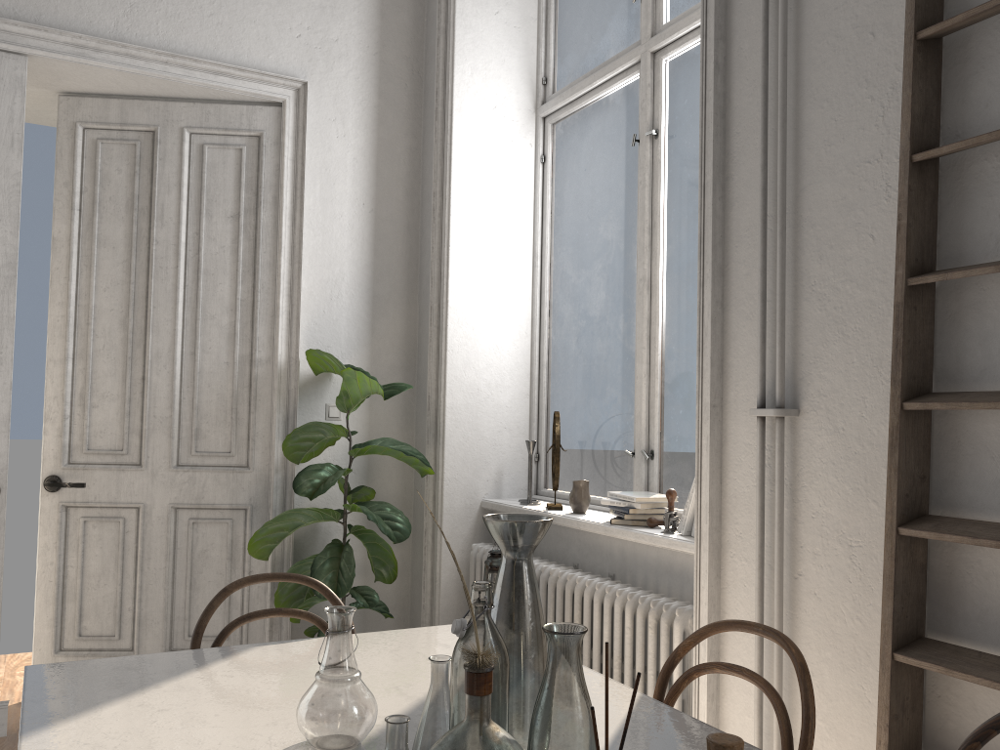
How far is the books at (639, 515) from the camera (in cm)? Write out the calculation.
Endpoints: (612, 514), (664, 514)
True size ≈ 19.6 cm
Size in pixels = 664 - 612 = 52 px
Focal length ≈ 870 px
Depth = focal length * true size / size in pixels = 870 * 19.6 / 52 = 327.9 cm
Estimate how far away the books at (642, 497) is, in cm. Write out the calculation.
Endpoints: (607, 497), (676, 495)
True size ≈ 26.1 cm
Size in pixels = sqrt((676 - 607)^2 + (497 - 495)^2) = 69 px
Depth = focal length * true size / size in pixels = 870 * 26.1 / 69 = 329.1 cm
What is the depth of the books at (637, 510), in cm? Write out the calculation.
Endpoints: (610, 509), (666, 511)
True size ≈ 21.5 cm
Size in pixels = sqrt((666 - 610)^2 + (511 - 509)^2) = 56 px
Depth = focal length * true size / size in pixels = 870 * 21.5 / 56 = 334.0 cm
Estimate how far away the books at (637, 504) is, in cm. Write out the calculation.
Endpoints: (600, 502), (666, 506)
True size ≈ 25.1 cm
Size in pixels = sqrt((666 - 600)^2 + (506 - 502)^2) = 66 px
Depth = focal length * true size / size in pixels = 870 * 25.1 / 66 = 330.9 cm
